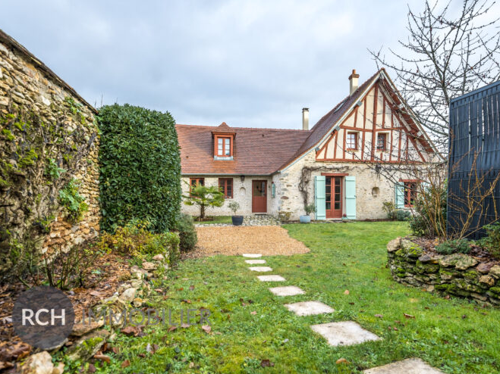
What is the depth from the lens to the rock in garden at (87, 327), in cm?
202.0
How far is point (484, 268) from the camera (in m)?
3.326
